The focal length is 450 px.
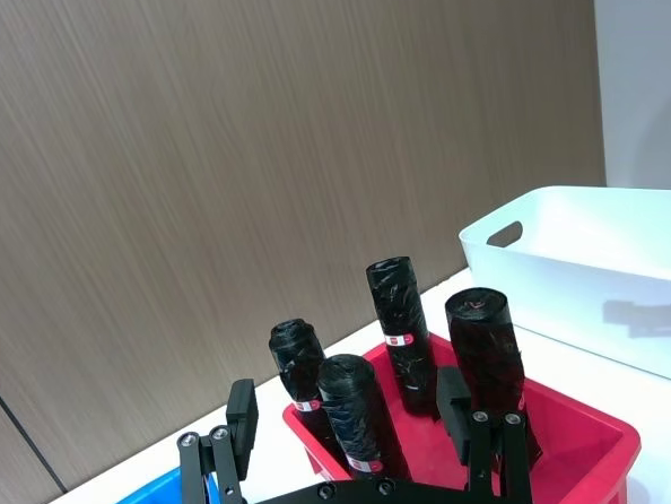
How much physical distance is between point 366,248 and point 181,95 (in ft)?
1.042

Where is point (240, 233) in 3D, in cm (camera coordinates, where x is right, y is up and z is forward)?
(-12.0, 2.4, 55.6)

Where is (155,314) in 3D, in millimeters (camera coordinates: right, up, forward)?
(-215, -75, 528)

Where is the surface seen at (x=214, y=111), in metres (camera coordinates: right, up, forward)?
(-0.142, 0.164, 0.512)

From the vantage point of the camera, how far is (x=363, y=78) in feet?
1.935

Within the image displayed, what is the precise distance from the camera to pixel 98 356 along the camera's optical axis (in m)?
0.508

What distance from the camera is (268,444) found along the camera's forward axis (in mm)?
504

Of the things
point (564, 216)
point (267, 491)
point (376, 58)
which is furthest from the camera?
point (564, 216)

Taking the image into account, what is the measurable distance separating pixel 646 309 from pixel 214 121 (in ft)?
1.576

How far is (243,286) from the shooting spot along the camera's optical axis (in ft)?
1.878

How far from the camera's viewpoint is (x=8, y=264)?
0.449 meters

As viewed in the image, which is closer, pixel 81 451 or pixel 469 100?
pixel 81 451

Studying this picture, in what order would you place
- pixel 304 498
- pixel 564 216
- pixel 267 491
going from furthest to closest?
pixel 564 216, pixel 267 491, pixel 304 498

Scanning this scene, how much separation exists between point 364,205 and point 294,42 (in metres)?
0.231

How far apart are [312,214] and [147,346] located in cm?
26.2

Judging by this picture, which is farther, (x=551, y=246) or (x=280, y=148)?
(x=551, y=246)

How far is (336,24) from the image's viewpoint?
55.7 centimetres

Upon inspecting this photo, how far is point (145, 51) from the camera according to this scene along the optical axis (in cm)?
46.7

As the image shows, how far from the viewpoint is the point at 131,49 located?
46.0cm

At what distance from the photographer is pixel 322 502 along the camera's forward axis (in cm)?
13.4

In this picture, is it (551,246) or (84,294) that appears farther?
(551,246)

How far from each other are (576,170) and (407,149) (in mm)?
389

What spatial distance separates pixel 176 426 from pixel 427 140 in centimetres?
52.3
